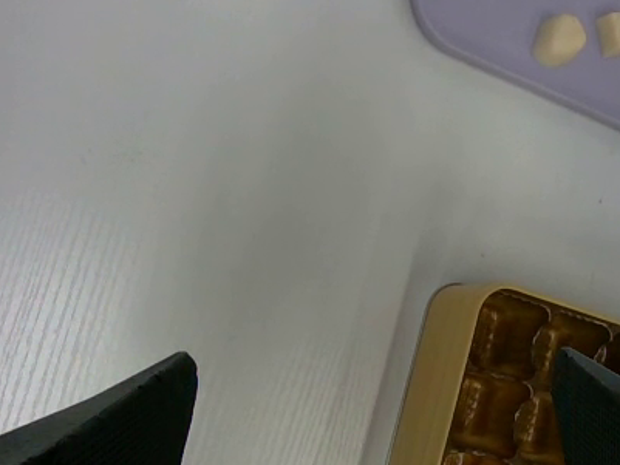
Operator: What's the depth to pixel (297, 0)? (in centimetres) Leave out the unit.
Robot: 34.9
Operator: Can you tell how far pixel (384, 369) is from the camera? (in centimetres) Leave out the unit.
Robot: 34.4
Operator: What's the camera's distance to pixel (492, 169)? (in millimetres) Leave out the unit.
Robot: 372
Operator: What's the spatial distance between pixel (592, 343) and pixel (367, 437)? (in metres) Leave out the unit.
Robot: 0.145
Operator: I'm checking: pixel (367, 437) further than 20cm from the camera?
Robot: yes
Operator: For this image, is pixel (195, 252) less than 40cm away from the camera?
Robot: yes
